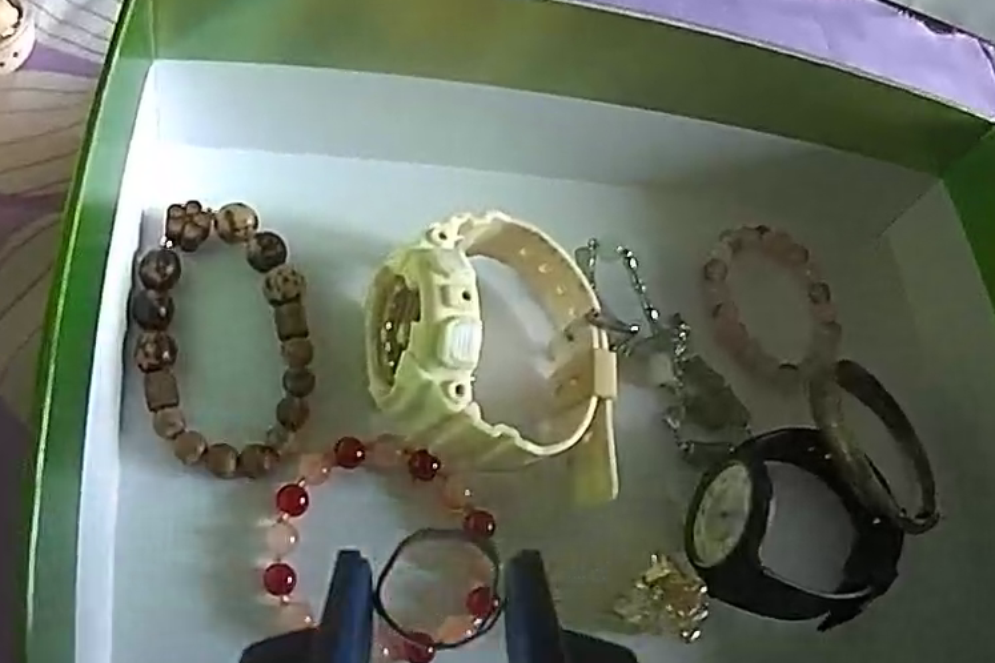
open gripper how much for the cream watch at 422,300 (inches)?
Approx. 2.5 in
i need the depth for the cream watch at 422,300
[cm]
Approx. 18.0 cm
